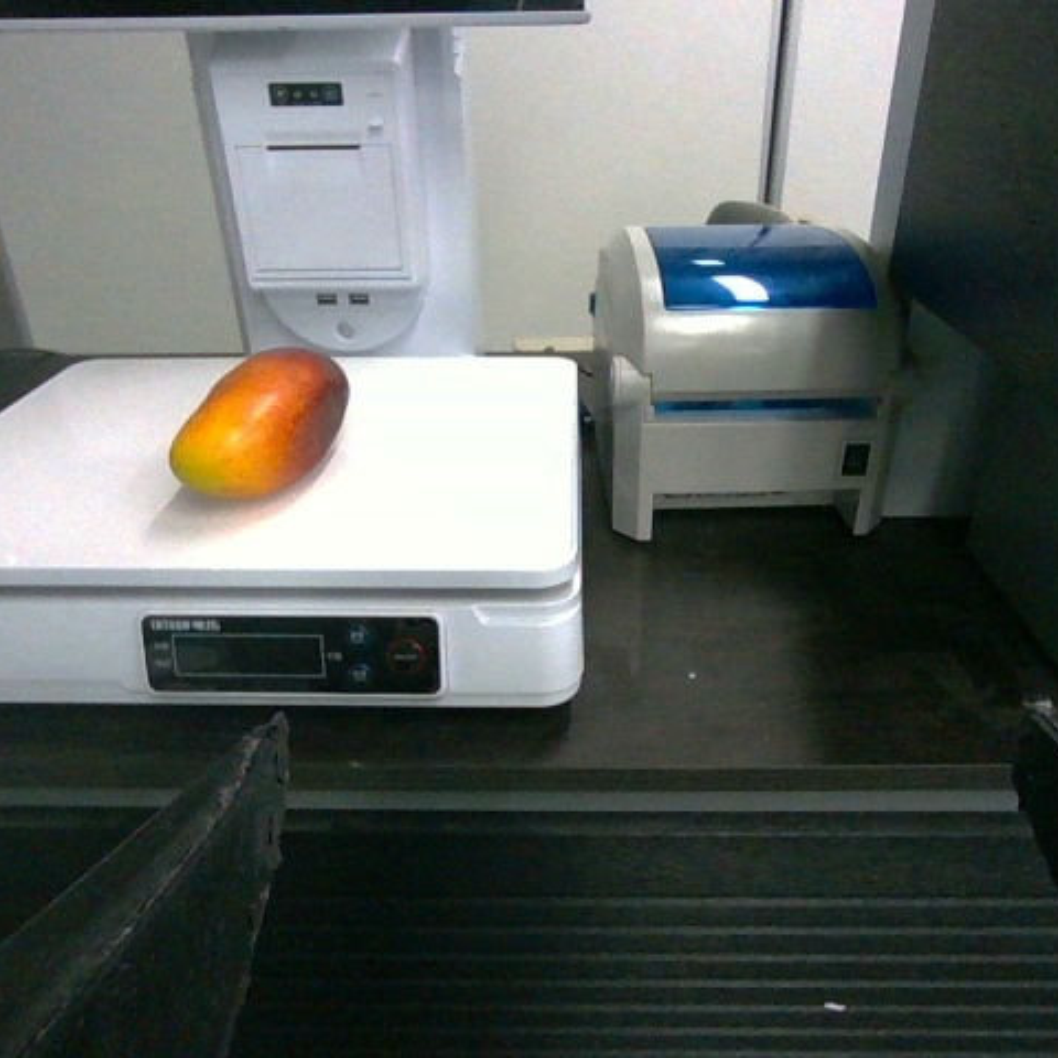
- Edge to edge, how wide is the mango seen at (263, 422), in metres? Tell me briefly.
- Measured across, the mango seen at (263, 422) comes to 0.060 m.
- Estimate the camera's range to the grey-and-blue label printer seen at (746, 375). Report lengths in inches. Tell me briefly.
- From the lens, the grey-and-blue label printer seen at (746, 375) is about 20.2 in away.
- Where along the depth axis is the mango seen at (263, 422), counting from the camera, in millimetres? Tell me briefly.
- From the viewpoint of this photo, the mango seen at (263, 422) is 409 mm away.
